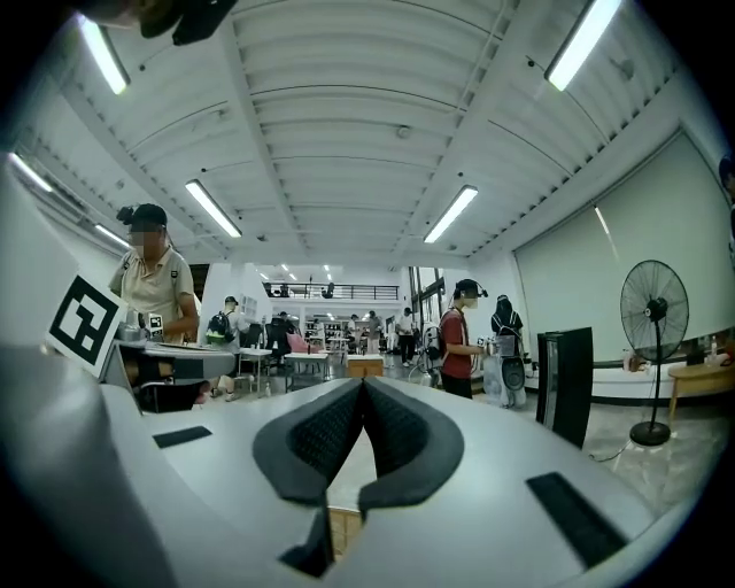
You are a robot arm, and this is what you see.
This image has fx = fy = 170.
please estimate depth for the point at column 478, row 374
Answer:
Roughly 2.94 meters.
Would the point at column 418, row 188 be farther from the viewpoint than the point at column 459, row 265?
Answer:
Nope.
From this vantage point, how far off is the point at column 348, row 246?
Answer:
Roughly 3.39 meters.
